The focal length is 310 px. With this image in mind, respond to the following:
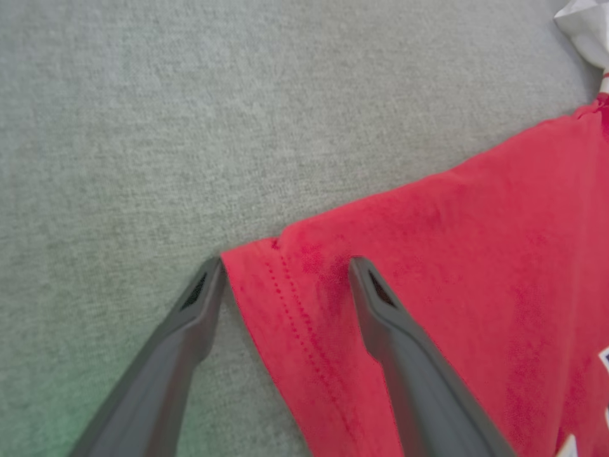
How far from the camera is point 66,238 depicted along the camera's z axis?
7.9cm

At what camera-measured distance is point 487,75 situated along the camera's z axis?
167mm

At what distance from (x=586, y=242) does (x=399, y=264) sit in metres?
0.109

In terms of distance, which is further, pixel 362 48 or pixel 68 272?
pixel 362 48

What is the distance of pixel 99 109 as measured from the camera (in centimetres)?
9.2

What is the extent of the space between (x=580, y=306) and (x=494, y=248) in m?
0.052

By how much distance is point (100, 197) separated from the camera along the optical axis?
3.27 inches

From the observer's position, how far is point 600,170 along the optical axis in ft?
0.577

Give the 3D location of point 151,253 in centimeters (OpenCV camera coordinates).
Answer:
(-4.3, 0.7, 8.4)

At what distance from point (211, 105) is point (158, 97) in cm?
1.8

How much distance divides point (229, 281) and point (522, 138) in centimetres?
15.7

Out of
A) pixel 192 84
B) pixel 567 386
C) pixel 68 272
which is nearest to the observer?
pixel 68 272

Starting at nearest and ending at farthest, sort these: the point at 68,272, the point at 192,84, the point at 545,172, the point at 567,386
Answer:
the point at 68,272 → the point at 192,84 → the point at 567,386 → the point at 545,172

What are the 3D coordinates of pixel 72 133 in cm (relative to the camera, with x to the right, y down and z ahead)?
(-7.0, -2.9, 8.7)

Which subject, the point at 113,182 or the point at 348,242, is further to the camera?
the point at 348,242

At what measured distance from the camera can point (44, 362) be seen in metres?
0.072

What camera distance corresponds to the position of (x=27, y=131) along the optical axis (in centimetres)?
8.3

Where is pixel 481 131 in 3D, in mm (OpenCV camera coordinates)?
(85, -47, 153)

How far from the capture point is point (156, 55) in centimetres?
10.4

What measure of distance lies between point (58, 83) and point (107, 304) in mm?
72

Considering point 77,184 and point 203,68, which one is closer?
point 77,184

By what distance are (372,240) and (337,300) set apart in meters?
0.025

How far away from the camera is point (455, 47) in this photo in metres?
0.164
